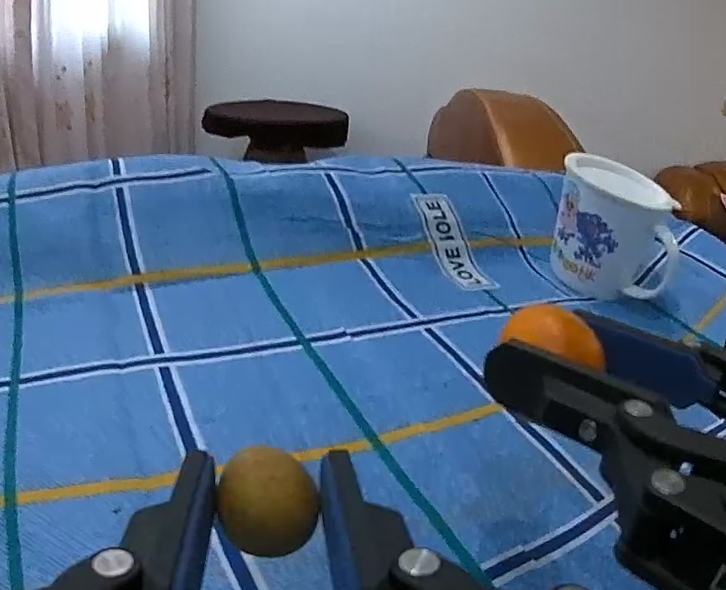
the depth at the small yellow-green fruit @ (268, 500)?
~10.7 centimeters.
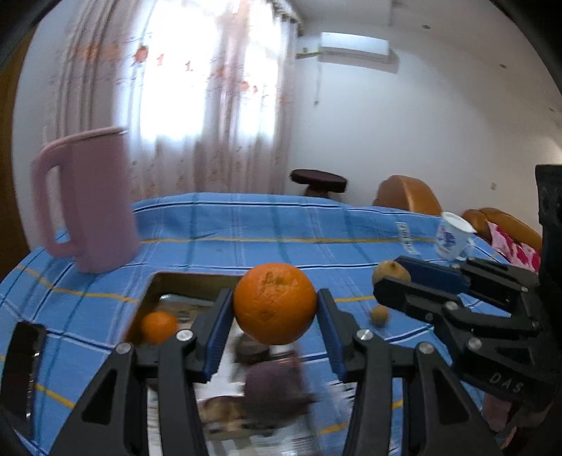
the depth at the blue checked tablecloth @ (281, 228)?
~40.8 centimeters.
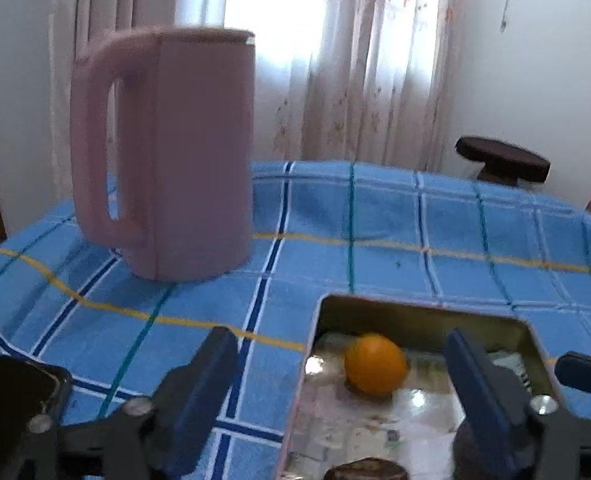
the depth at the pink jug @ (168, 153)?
~26.8 centimeters.
